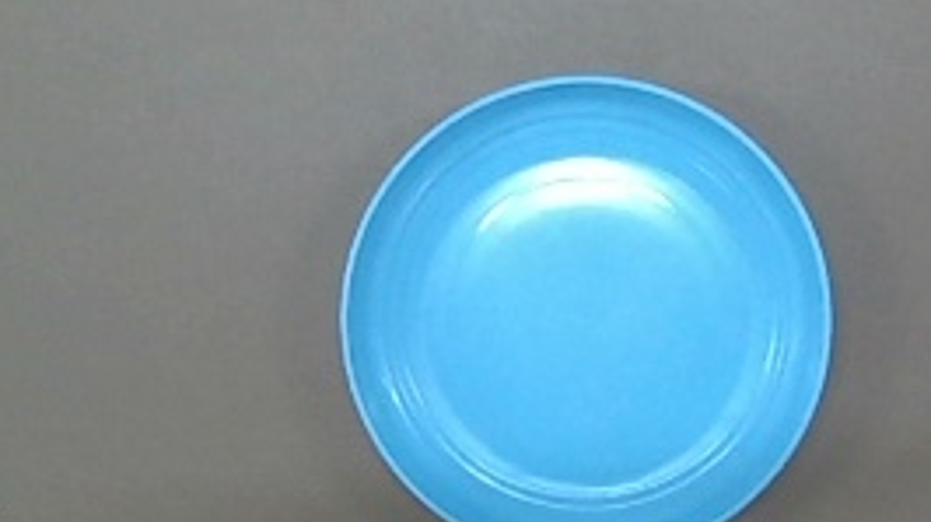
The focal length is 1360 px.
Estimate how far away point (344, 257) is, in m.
0.571
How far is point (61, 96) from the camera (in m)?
0.565
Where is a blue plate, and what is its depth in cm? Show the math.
Location: (586, 296)
Opposite edges: (344, 320), (831, 320)
Apparent size = 831 - 344 = 487 px
Physical size ~ 19.7 cm
Depth = focal length * physical size / apparent size = 1360 * 19.7 / 487 = 55.0 cm
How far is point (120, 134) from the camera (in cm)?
56.6
